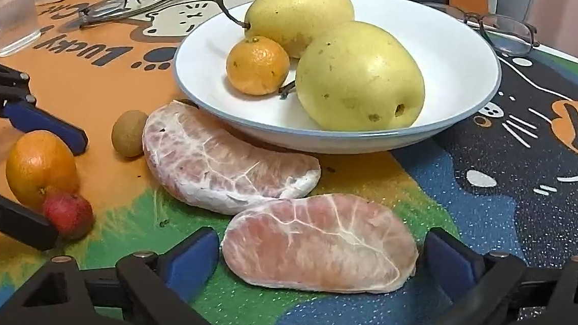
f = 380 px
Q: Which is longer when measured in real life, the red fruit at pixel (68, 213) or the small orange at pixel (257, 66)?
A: The small orange.
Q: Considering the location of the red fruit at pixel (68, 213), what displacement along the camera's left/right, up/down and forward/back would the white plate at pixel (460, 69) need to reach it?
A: Left: 210 mm, down: 82 mm, back: 89 mm.
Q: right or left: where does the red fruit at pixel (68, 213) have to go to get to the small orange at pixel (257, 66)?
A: Right.
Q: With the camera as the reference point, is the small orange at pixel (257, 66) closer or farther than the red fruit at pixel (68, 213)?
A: Farther.
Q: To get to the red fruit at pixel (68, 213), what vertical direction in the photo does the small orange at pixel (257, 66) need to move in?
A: Down.
